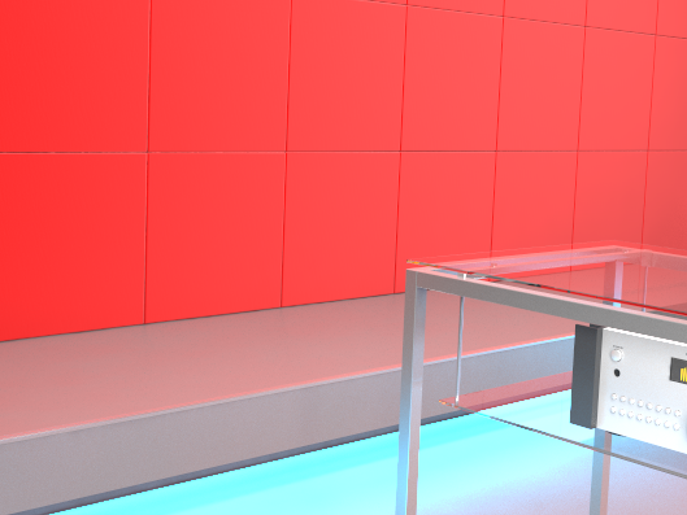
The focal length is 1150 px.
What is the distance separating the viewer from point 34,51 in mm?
3048

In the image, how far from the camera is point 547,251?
196 cm

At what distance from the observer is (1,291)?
308 cm

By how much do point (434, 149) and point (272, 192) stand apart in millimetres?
730

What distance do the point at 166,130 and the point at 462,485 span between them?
133cm

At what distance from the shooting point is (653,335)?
4.79 ft

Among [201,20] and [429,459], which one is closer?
[429,459]

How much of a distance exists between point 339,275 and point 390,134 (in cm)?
52

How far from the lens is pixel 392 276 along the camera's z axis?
4023mm

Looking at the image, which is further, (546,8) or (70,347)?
(546,8)

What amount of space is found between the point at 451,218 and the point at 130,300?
1.33m

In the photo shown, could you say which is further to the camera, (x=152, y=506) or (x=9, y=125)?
(x=9, y=125)

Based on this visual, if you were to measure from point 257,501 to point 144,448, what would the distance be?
0.34 meters

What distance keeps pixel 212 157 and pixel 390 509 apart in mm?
1289

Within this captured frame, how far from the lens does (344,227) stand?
3845 millimetres

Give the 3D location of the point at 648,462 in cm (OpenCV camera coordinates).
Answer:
(40, 27, 150)

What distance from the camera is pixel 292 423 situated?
2745 mm

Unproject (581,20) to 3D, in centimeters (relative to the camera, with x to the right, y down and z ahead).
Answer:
(95, -95, 452)

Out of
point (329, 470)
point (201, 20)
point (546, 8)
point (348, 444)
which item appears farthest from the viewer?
point (546, 8)

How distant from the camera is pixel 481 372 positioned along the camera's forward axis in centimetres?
317

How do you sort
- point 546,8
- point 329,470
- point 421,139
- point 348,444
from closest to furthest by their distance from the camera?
point 329,470 → point 348,444 → point 421,139 → point 546,8

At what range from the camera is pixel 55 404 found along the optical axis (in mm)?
2529

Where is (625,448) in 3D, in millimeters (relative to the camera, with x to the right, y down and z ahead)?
(384, 260, 1557)
